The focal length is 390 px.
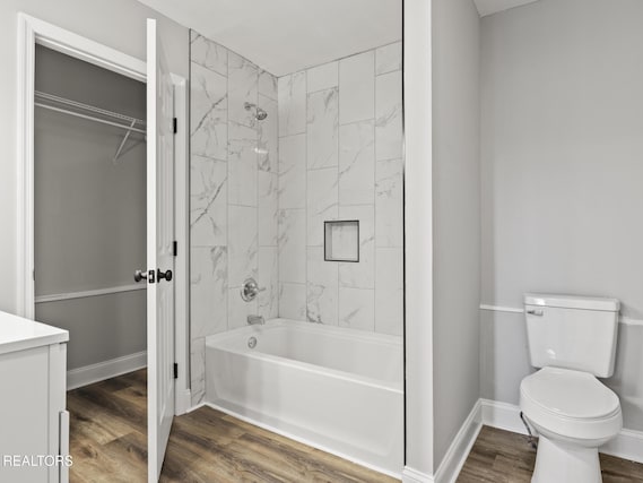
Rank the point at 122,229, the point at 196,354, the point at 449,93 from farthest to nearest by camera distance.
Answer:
the point at 122,229
the point at 196,354
the point at 449,93

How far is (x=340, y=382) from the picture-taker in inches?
79.7

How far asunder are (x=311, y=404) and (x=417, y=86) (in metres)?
1.70

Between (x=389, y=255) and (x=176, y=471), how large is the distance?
176cm

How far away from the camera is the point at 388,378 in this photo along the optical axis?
265cm

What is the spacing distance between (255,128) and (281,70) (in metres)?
0.55

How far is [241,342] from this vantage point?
282 cm

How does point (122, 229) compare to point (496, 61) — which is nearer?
point (496, 61)

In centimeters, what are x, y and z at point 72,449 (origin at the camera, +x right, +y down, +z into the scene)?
(-134, 112, 214)

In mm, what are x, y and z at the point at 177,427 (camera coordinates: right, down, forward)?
(-856, 1107, 2349)

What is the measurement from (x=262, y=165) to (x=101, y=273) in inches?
62.1

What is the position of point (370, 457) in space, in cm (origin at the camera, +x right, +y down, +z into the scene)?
(24, 107, 193)

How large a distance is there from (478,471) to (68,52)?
2.91 metres

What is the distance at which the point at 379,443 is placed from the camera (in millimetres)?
1897

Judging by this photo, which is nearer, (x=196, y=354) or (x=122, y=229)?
(x=196, y=354)

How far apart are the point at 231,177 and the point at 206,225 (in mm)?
419

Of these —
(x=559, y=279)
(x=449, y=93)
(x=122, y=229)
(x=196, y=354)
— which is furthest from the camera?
(x=122, y=229)

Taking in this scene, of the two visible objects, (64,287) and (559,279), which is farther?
(64,287)

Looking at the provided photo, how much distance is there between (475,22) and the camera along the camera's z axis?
2299 millimetres

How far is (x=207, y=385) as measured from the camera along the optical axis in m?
2.66

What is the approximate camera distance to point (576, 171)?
2127 millimetres

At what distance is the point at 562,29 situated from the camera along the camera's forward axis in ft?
7.09

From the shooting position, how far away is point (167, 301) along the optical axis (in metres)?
2.25
